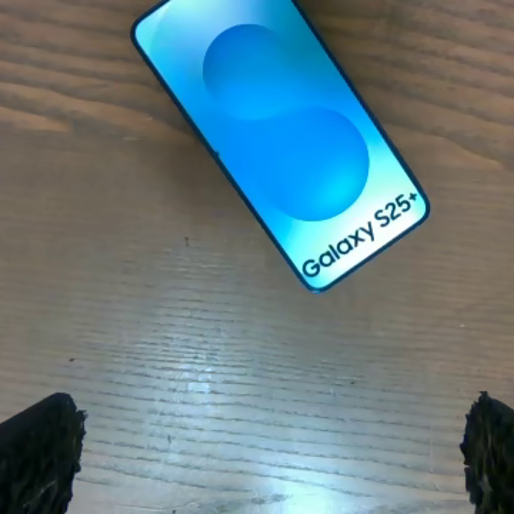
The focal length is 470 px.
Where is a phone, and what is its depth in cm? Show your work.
Pixel: (234, 52)
Endpoints: (218, 164), (344, 75)
Size in pixels = sqrt((344 - 218)**2 + (164 - 75)**2) = 154 px
True size ~ 7.4 cm
Distance = focal length * true size / size in pixels = 470 * 7.4 / 154 = 22.6 cm
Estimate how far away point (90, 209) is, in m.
0.228
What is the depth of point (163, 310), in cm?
23.5
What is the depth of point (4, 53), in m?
0.220
